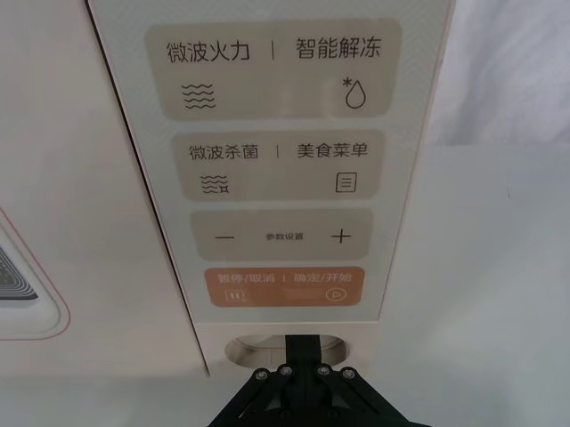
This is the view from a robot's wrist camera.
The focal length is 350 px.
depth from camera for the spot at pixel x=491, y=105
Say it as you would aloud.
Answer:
Forty-four centimetres.
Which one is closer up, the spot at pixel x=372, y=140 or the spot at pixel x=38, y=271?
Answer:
The spot at pixel x=372, y=140.
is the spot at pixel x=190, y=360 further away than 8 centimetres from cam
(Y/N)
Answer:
Y.
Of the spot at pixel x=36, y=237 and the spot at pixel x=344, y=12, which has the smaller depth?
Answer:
The spot at pixel x=344, y=12.
